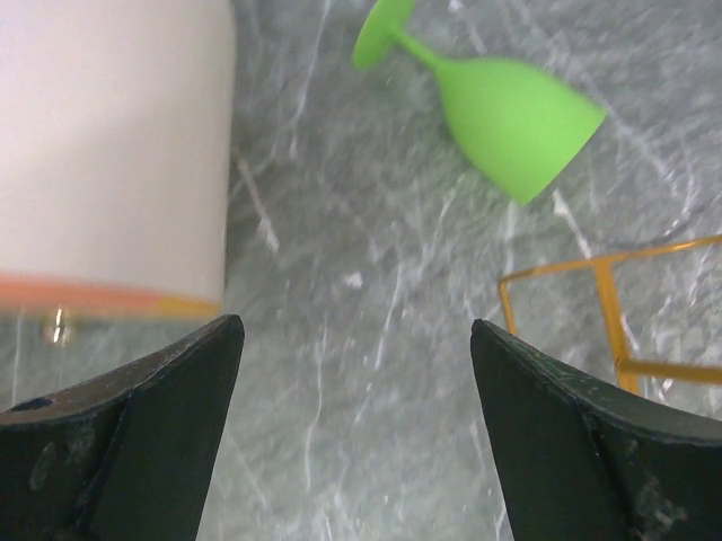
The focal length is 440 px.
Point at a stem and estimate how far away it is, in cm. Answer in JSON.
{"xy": [410, 44], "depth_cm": 32.7}
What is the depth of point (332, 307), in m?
0.342
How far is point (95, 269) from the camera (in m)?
0.138
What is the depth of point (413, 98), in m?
0.363
